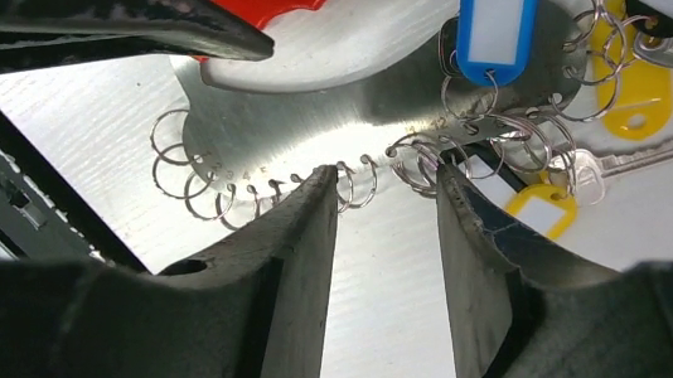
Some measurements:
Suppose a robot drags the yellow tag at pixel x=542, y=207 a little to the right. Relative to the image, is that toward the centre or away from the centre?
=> Away from the centre
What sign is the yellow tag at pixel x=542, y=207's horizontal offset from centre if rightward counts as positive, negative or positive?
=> Positive
